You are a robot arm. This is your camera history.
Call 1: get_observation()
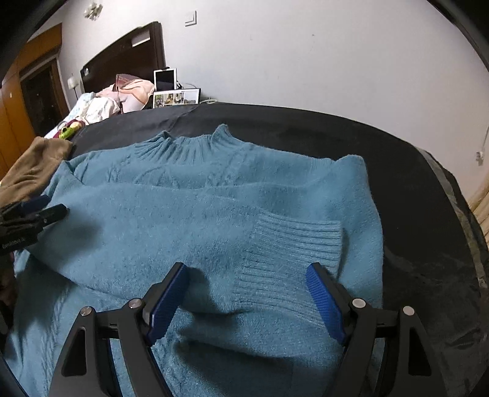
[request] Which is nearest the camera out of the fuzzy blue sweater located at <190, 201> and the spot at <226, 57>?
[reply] fuzzy blue sweater located at <190, 201>
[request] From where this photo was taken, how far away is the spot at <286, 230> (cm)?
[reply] 14.0
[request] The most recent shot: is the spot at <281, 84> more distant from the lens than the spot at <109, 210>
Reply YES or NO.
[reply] YES.
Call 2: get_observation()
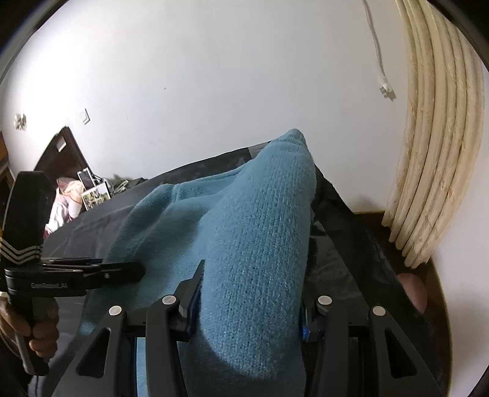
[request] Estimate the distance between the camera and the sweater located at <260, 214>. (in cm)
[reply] 10.0
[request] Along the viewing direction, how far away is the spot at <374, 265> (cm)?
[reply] 14.7
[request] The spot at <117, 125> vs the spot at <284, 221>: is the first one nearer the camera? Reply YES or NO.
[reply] NO.
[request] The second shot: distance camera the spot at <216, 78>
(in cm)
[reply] 58.1
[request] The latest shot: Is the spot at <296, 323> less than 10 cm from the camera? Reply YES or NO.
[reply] YES.
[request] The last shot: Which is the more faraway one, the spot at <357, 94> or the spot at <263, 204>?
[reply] spot at <357, 94>
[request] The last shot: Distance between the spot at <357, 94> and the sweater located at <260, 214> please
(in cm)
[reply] 76.6
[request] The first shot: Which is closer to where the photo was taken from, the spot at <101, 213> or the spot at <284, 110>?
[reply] spot at <101, 213>
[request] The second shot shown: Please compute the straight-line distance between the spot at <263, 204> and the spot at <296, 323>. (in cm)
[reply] 6.5
